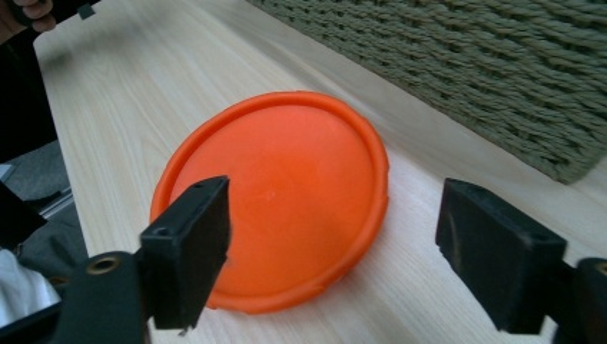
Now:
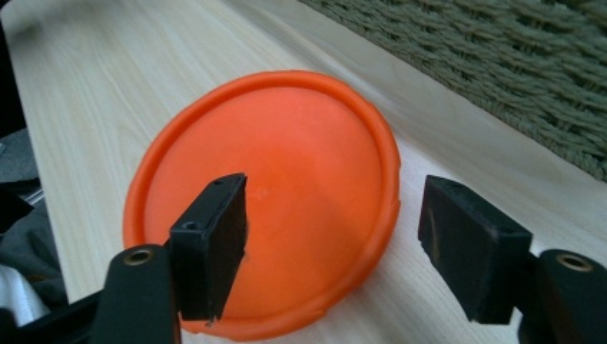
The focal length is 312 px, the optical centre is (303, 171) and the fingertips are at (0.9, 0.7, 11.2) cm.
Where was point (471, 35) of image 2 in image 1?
[446, 62]
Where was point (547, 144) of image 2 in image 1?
[512, 151]
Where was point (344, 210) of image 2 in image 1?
[340, 207]
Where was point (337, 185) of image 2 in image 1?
[334, 187]
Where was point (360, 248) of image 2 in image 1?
[352, 238]
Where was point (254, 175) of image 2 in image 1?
[262, 180]
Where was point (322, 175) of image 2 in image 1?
[322, 179]
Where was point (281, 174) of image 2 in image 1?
[287, 178]
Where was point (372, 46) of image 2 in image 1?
[366, 71]
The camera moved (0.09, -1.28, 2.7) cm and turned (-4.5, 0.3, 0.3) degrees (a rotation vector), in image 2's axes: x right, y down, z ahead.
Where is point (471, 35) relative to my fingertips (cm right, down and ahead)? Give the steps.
Match in image 1: (446, 62)
Lens distortion: small
With the camera's turn undone = (446, 62) rotated by (4.5, -0.3, -0.3) degrees = (448, 33)
Parallax in x = 448 − 471 = -23 px
Pixels from centre = 448 − 303 = 145 px
Depth = (focal length × move right − pixels from centre × move ahead) ÷ parallax = (312 × 0.09 − 145 × 2.7) ÷ (-23) = (28.08 − 391.5) ÷ (-23) = -363.42 ÷ (-23) = 15.8 cm
Right of the camera = (x − centre x) × depth ÷ focal length = (471 − 303) × 15.8 ÷ 312 = 8.5 cm
Down from the camera = (y − centre y) × depth ÷ focal length = (35 − 171) × 15.8 ÷ 312 = -6.9 cm
Offset = (right, down, depth) − fingertips = (8.5, -6.9, 15.8) − (0.9, 0.7, 11.2) = (7.6, -7.6, 4.6) cm
Would the fingertips close on that exact spot? no
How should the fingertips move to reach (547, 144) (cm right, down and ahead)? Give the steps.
Match in image 1: (512, 151)
Lens distortion: small
With the camera's turn undone = (512, 151) rotated by (4.5, -0.3, -0.3) degrees = (511, 125)
Parallax in x = 511 − 547 = -36 px
Pixels from centre = 511 − 303 = 208 px
Depth = (focal length × move right − pixels from centre × move ahead) ÷ parallax = (312 × 0.09 − 208 × 2.7) ÷ (-36) = (28.08 − 561.6) ÷ (-36) = -533.52 ÷ (-36) = 14.8 cm
Right of the camera = (x − centre x) × depth ÷ focal length = (547 − 303) × 14.8 ÷ 312 = 11.6 cm
Down from the camera = (y − centre y) × depth ÷ focal length = (144 − 171) × 14.8 ÷ 312 = -1.3 cm
Offset = (right, down, depth) − fingertips = (11.6, -1.3, 14.8) − (0.9, 0.7, 11.2) = (10.7, -2.0, 3.6) cm
Would the fingertips close on that exact spot? no
